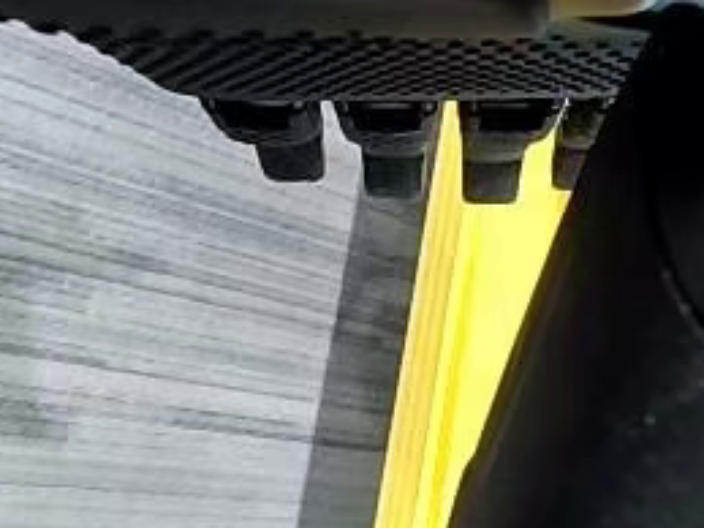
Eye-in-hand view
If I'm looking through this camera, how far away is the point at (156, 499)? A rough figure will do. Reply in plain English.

The depth at the point at (156, 499) is 67 centimeters.

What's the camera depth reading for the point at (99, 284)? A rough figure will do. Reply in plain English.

In camera coordinates, the point at (99, 284) has a depth of 65 centimeters.

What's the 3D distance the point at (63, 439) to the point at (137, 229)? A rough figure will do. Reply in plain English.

The distance from the point at (63, 439) to the point at (137, 229) is 16 centimeters.

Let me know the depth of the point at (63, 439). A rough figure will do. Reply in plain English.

The camera is separated from the point at (63, 439) by 64 centimeters.

